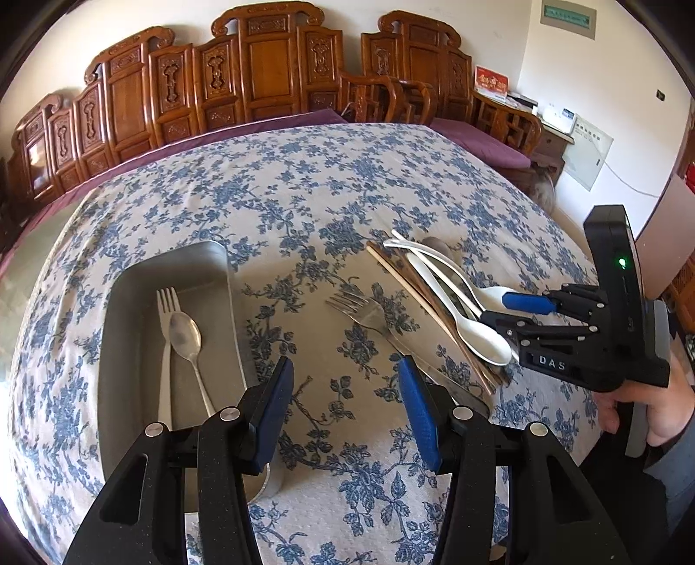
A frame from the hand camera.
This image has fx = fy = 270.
how far is it the spot at column 290, row 303 to the metal tray at column 130, row 348
In meters, please.
roughly 0.16 m
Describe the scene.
A table with a blue and white floral cloth holds a gray tray on the left and a loose group of utensils to its right. A person's hand holds a black gripper with blue tips near the utensils, and another pair of black and blue jaws is at the bottom edge. Carved wooden seats with purple cushions stand against the wall behind.
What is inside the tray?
A fork and a spoon are lying in the tray.
The metal tray at column 130, row 348 closer than 0.095 m to the lens?
no
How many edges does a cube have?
Twelve edges.
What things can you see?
I can see a gray tray, forks, spoons, chopsticks, a floral tablecloth, carved wooden seats, a black hand-held gripper and a person's hand.
